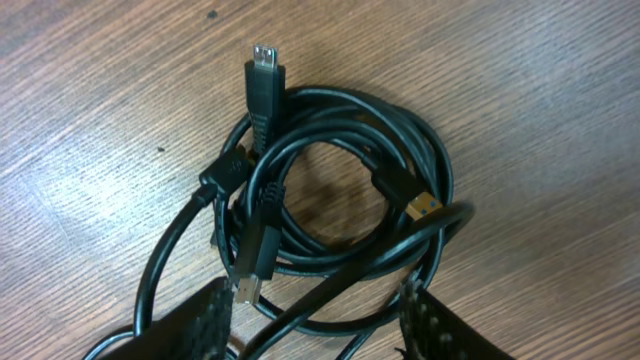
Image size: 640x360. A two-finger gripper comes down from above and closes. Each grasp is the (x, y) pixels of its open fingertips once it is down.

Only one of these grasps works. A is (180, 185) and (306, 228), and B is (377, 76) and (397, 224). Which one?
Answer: A

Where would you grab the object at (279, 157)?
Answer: [[212, 104], [328, 185]]

